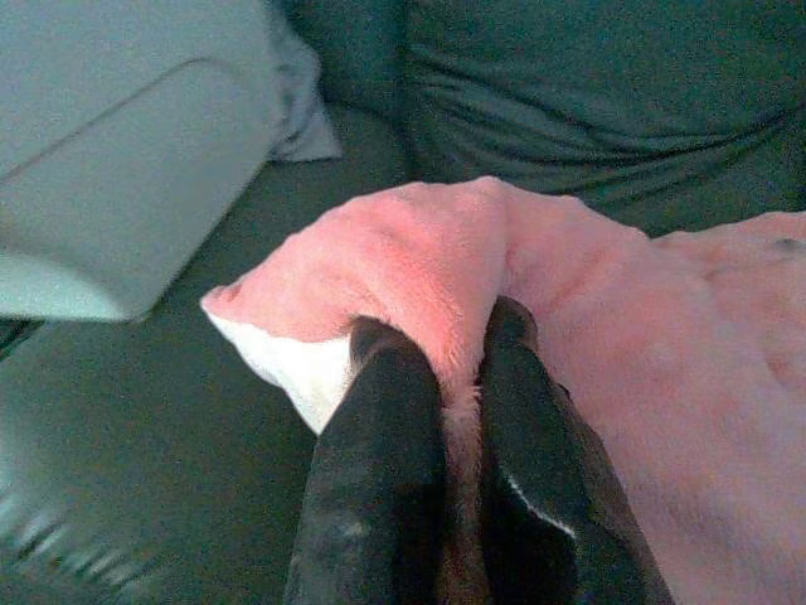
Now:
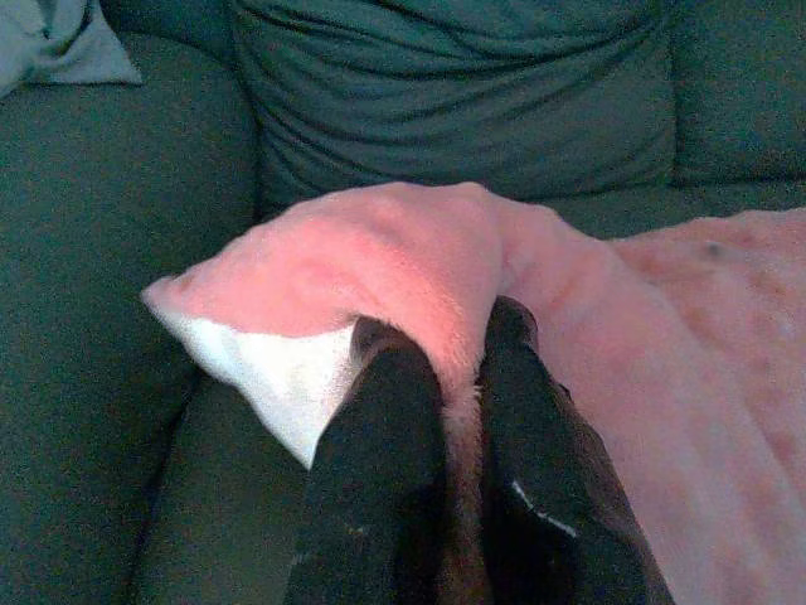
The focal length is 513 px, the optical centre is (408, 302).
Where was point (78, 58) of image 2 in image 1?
[303, 141]
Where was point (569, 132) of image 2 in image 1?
[685, 217]
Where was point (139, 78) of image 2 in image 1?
[340, 154]
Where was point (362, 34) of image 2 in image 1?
[512, 125]
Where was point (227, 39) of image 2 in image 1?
[401, 112]
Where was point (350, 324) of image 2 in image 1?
moved
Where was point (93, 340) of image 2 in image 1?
hidden
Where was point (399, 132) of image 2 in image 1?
hidden
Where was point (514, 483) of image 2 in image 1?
on the gripper
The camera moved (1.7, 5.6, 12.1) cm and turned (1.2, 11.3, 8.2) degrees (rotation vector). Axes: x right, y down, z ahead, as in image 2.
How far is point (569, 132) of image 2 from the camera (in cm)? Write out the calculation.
Match in image 1: (685, 217)
Lens distortion: small
Corrected for the turn = (685, 217) rotated by (-1.2, -11.3, -8.2) degrees = (553, 206)
Parallax in y = 206 - 132 = 74 px
Pixels from centre = 206 - 302 = -96 px
Depth = (focal length * move down - pixels from centre * move ahead) / parallax = (513 * 5.6 - (-96) * 12.1) / 74 = (2872.8 - (-1161.6)) / 74 = 4034.4 / 74 = 54.5 cm
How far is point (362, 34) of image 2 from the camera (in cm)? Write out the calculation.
Match in image 1: (512, 125)
Lens distortion: small
Corrected for the turn = (512, 125) rotated by (-1.2, -11.3, -8.2) degrees = (385, 134)
Parallax in y = 134 - 34 = 100 px
Pixels from centre = 134 - 302 = -168 px
Depth = (focal length * move down - pixels from centre * move ahead) / parallax = (513 * 5.6 - (-168) * 12.1) / 100 = (2872.8 - (-2032.8)) / 100 = 4905.6 / 100 = 49.1 cm
